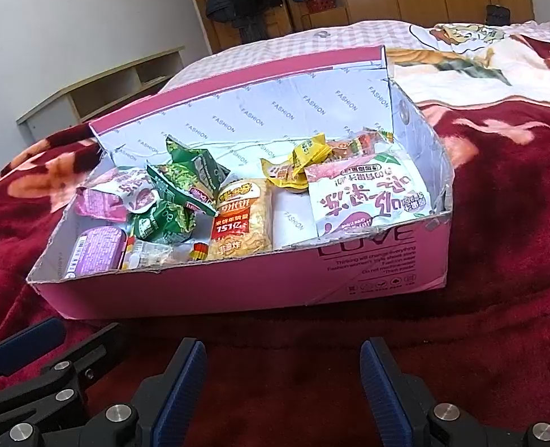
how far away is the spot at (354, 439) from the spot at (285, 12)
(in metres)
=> About 3.439 m
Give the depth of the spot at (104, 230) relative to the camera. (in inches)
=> About 9.4 in
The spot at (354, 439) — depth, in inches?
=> About 4.8 in
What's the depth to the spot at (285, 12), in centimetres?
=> About 285.6 cm
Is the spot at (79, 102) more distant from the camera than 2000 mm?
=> No
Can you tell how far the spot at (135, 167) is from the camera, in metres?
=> About 0.301 m
